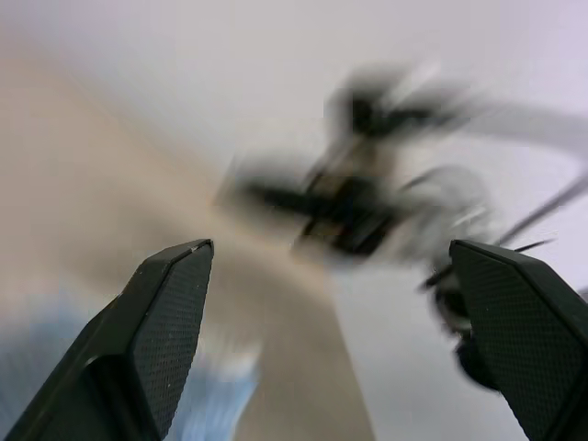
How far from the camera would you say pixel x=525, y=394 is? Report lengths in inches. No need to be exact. Depth: 3 inches.
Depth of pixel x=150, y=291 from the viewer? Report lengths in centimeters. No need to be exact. The camera is 7 centimeters from pixel x=150, y=291.
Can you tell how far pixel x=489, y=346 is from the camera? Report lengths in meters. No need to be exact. 0.09 meters, roughly.
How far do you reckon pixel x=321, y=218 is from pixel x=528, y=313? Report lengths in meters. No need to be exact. About 0.15 meters.
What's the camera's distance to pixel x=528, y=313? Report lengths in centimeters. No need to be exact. 7 centimeters, roughly.
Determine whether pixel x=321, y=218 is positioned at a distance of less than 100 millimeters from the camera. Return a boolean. false
